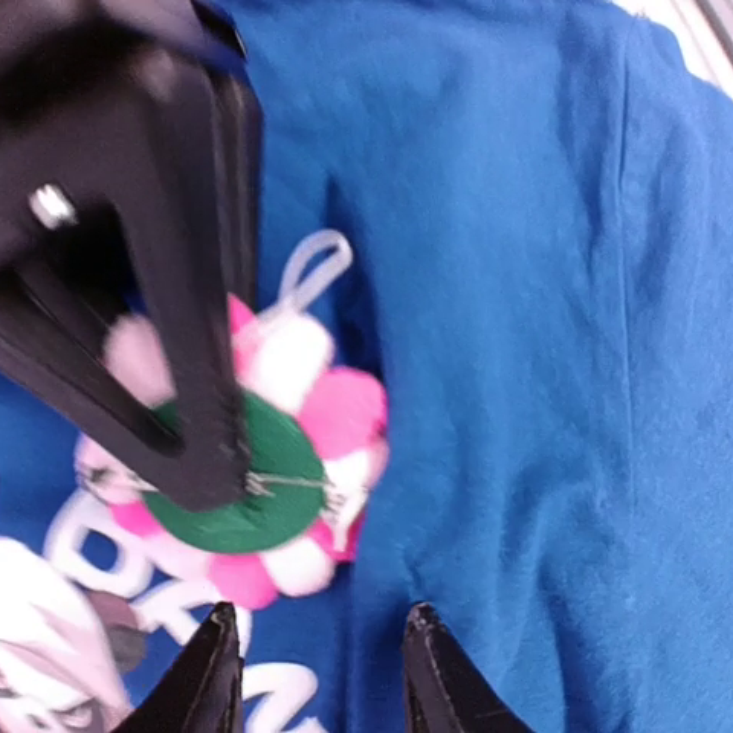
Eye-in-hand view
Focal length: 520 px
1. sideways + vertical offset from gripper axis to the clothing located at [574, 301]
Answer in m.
right by 0.06 meters, up by 0.05 meters
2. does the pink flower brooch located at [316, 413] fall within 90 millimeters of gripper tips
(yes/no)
yes
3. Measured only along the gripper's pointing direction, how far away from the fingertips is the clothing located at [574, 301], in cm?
about 4 centimeters
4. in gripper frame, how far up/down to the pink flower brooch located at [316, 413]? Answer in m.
up by 0.04 meters
